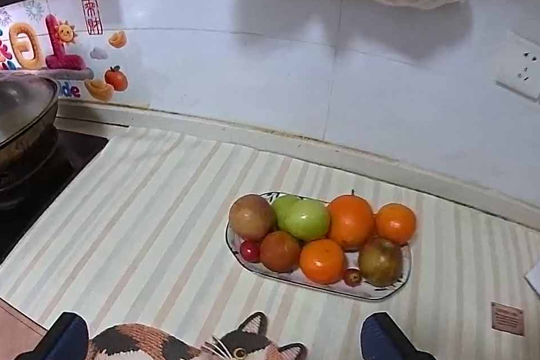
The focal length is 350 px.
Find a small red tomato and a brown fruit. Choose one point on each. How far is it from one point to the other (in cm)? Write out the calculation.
Small red tomato: at (249, 251), depth ~ 46.1 cm
Brown fruit: at (253, 217), depth ~ 45.9 cm
Offset in the image plane ~ 4.5 cm
Depth offset = 46.1 - 45.9 = 0.2 cm
Distance = sqrt(offset in the image plane**2 + depth offset**2) = sqrt(4.5**2 + 0.2**2) = 4.5 cm
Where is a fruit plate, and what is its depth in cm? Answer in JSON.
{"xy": [366, 291], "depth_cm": 43.2}
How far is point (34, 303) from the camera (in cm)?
45.2
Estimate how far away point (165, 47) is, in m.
0.580
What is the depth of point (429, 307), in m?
0.420
